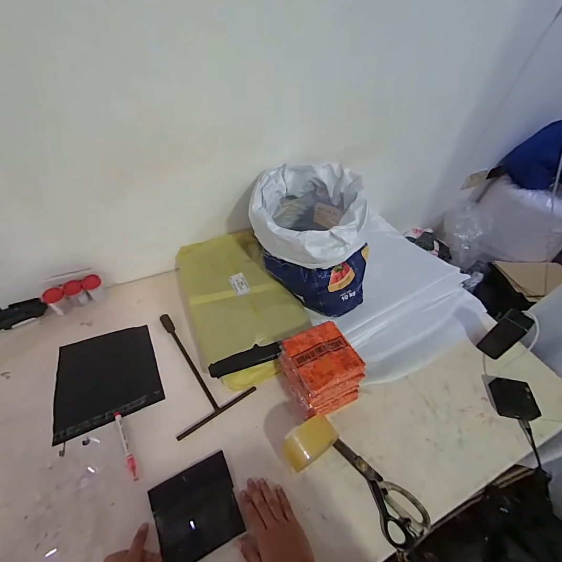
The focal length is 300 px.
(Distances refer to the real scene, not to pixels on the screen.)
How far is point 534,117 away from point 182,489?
153.8cm

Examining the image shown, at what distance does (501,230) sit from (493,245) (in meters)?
0.102

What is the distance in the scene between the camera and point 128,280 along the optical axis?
2.869 ft

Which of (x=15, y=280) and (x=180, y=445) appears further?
(x=15, y=280)

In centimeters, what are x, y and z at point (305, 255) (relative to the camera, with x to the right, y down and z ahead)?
(5.5, -5.6, 65.8)

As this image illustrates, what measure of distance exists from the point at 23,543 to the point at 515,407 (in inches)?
37.34

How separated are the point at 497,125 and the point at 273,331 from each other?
114.9 centimetres

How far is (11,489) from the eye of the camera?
20.55 inches

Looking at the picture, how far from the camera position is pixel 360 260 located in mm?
778

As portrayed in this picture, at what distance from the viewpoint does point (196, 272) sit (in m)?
0.821

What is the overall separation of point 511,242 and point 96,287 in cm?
158.2

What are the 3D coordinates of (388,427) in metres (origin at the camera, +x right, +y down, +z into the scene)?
(0.226, 0.307, 0.627)

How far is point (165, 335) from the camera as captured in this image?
0.754 m

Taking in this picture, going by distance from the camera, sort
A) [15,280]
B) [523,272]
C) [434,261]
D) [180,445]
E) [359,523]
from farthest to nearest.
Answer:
[523,272]
[434,261]
[15,280]
[180,445]
[359,523]

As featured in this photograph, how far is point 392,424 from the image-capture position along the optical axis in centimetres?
63.1

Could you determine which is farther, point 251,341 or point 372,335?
point 372,335

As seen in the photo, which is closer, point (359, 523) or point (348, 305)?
point (359, 523)

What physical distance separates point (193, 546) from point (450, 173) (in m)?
1.453

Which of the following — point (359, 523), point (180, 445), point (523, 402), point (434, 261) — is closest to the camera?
point (359, 523)

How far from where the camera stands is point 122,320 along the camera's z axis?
78.5 centimetres

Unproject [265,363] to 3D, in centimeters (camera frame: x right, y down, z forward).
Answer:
(-3.6, 19.1, 69.0)

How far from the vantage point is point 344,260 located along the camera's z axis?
72.6 cm

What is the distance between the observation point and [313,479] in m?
0.557
